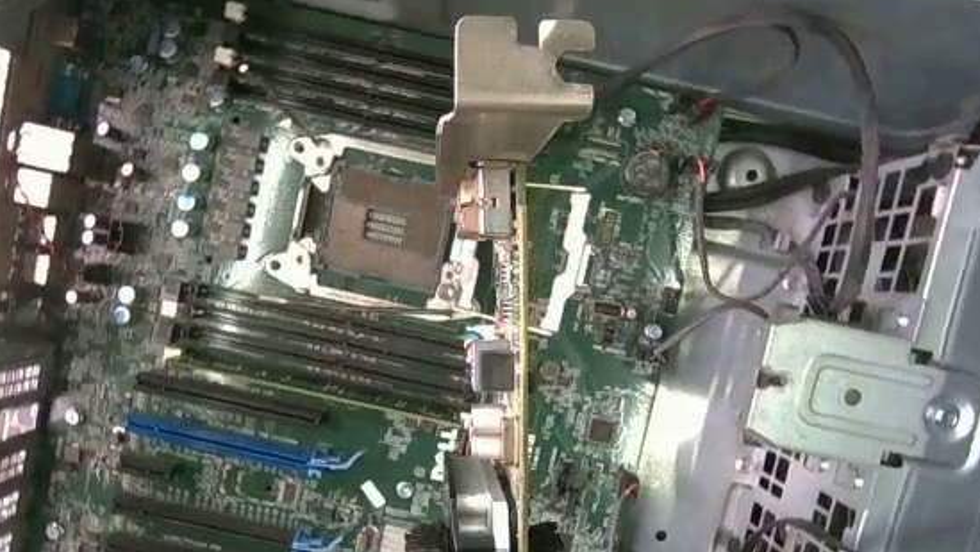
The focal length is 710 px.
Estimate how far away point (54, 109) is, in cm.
31.9
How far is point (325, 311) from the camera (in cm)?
33.1
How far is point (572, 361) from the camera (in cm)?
33.6
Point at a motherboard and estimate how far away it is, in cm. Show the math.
Location: (281, 317)
Opposite edges: (67, 289), (646, 420)
Size in pixels = sqrt((646 - 67)**2 + (420 - 289)**2) = 594 px
Real size ~ 28.4 cm
Depth = focal length * real size / size in pixels = 710 * 28.4 / 594 = 33.9 cm
